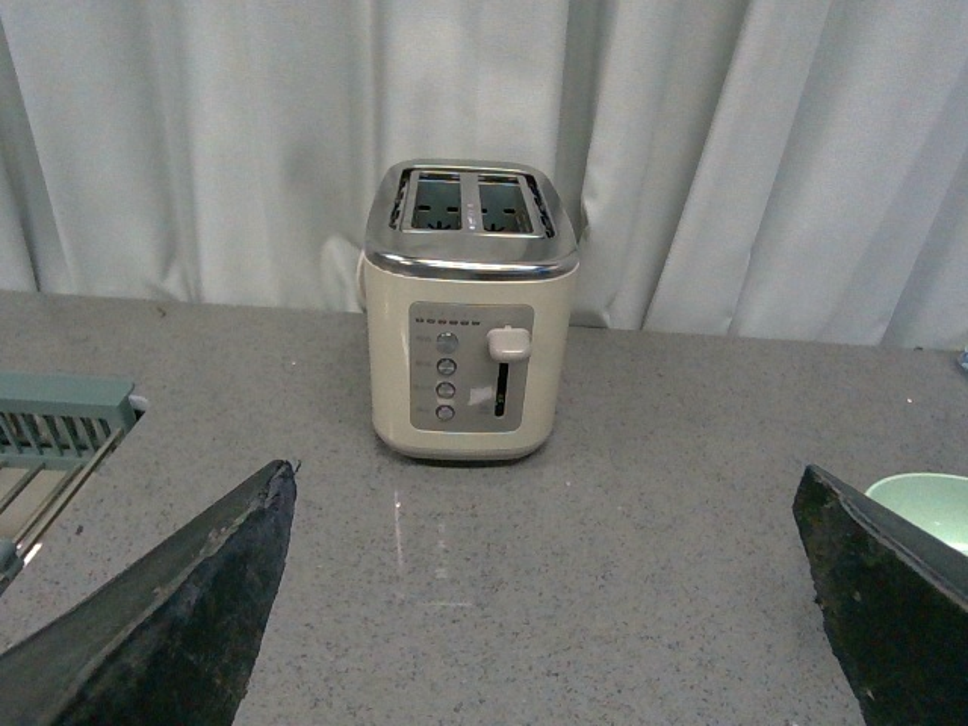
how far is the hand from the toaster at the finger tips
Roughly is fine. Answer: Approximately 30 cm.
